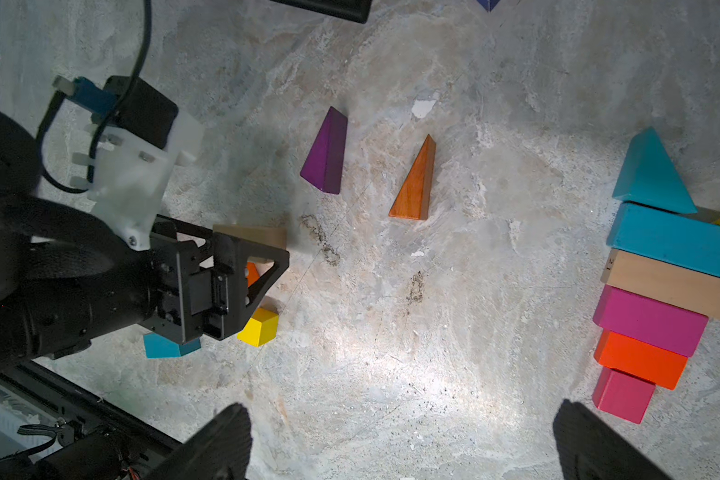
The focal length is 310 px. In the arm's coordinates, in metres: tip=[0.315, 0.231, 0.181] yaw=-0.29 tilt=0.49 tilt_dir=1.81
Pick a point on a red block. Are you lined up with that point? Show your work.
Red block: at (624, 394)
Where the gripper would land: (453, 321)
Gap right in the image ≈ 0.122 m
Gap up in the image ≈ -0.041 m
Image right, in the arm's axes = (cos(yaw), sin(yaw)) = (cos(-0.29), sin(-0.29)) = (0.958, -0.286)
Image up, in the arm's axes = (-sin(yaw), cos(yaw)) = (0.286, 0.958)
Move = gap right × image right + gap up × image up = 0.122 × (0.958, -0.286) + (-0.041) × (0.286, 0.958) = (0.105, -0.074) m
Target = tip + move = (0.315, 0.231) + (0.105, -0.074) = (0.420, 0.157) m
Distance to move = √(0.105² + (-0.074)²) = 0.128 m
Lined up (within 0.02 m)? 0.128 ≥ 0.02, so no
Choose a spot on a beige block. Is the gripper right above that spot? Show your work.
Beige block: at (683, 287)
Where the gripper would land: (453, 321)
Gap right in the image ≈ 0.154 m
Gap up in the image ≈ 0.031 m
Image right, in the arm's axes = (cos(yaw), sin(yaw)) = (cos(-0.29), sin(-0.29)) = (0.958, -0.286)
Image up, in the arm's axes = (-sin(yaw), cos(yaw)) = (0.286, 0.958)
Move = gap right × image right + gap up × image up = 0.154 × (0.958, -0.286) + 0.031 × (0.286, 0.958) = (0.156, -0.014) m
Target = tip + move = (0.315, 0.231) + (0.156, -0.014) = (0.471, 0.217) m
Distance to move = √(0.156² + (-0.014)²) = 0.157 m
Lined up (within 0.02 m)? 0.157 ≥ 0.02, so no
